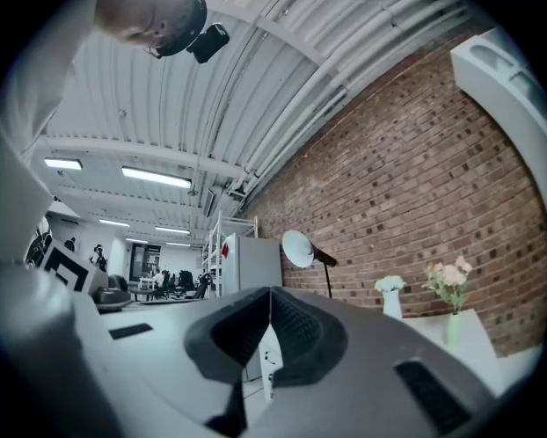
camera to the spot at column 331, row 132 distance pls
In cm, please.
About 115.1 centimetres.
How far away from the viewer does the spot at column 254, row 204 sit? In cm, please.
About 244.5 centimetres.
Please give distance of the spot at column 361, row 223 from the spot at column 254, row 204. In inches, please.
About 74.6 inches.
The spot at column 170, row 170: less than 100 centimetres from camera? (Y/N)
N.
